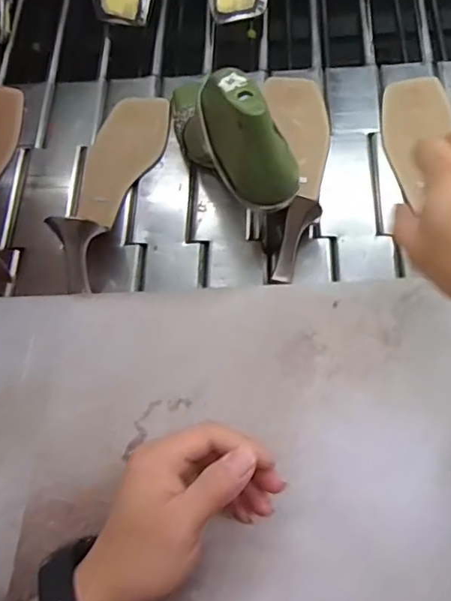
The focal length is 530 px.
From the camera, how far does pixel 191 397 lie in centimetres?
43.2

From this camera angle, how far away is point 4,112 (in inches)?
24.10

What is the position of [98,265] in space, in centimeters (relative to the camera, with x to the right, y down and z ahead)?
(-12.9, -3.6, 56.0)

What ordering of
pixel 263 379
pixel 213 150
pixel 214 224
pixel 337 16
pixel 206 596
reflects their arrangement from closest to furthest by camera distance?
pixel 206 596 → pixel 263 379 → pixel 213 150 → pixel 214 224 → pixel 337 16

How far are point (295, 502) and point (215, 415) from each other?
89 mm

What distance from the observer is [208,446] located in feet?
1.134

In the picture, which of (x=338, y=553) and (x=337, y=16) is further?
(x=337, y=16)

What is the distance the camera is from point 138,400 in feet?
1.424

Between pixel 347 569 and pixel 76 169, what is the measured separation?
480 millimetres

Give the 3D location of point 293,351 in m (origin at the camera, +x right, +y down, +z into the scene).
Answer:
(0.056, 0.041, 0.430)

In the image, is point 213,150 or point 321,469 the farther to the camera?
point 213,150

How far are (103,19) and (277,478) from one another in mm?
585

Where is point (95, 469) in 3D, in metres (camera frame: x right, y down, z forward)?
(-0.099, 0.130, 0.421)

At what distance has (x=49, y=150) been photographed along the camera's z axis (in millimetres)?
624

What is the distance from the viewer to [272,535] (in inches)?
15.41

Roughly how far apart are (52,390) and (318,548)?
24.3cm

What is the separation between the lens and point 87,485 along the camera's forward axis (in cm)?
41.7

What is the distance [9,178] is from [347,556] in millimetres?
505

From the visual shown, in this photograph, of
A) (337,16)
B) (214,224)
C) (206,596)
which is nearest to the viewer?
(206,596)

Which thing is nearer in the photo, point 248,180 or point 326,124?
point 248,180

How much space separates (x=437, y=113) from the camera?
56.1 centimetres

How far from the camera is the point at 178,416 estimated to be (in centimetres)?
43.1

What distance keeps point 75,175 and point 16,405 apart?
0.271m
